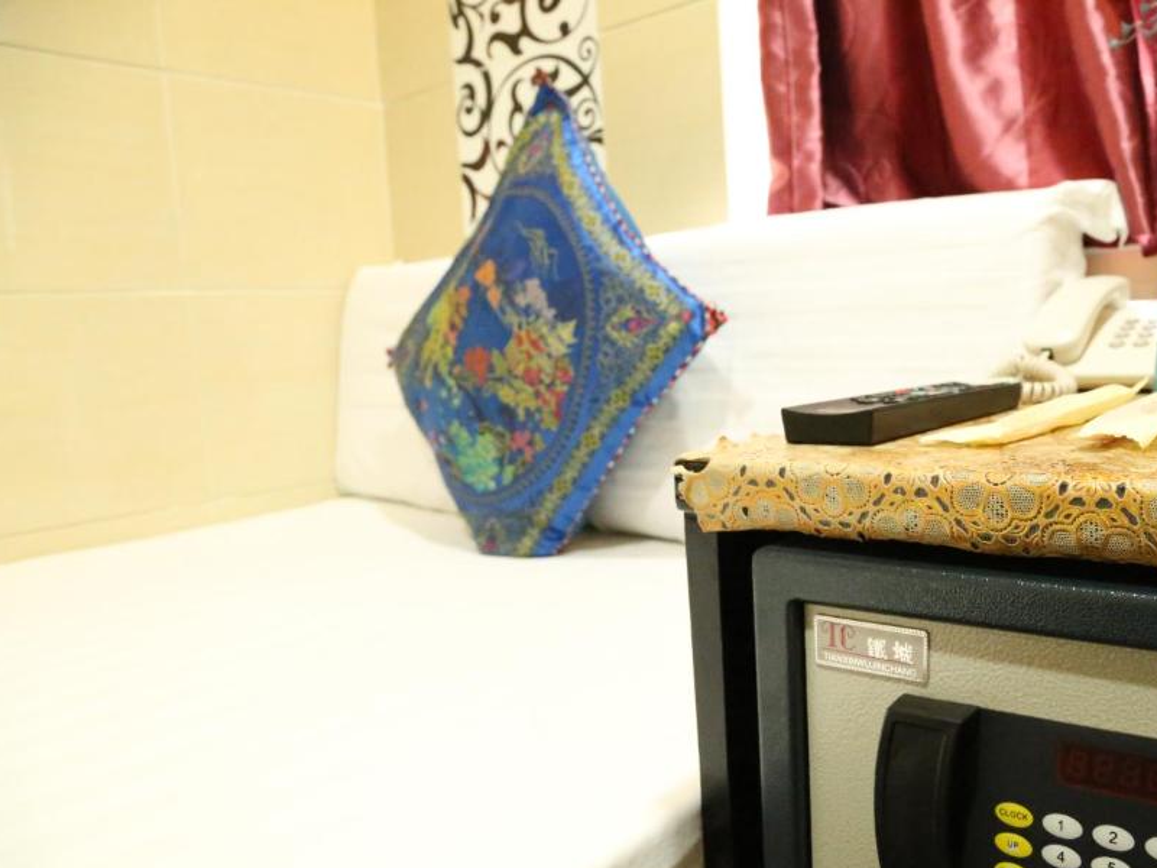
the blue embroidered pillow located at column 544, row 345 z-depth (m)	1.448
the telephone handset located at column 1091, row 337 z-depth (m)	1.117
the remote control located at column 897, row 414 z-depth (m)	0.803
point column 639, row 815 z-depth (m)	0.841
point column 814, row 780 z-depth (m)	0.780
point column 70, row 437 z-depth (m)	1.725
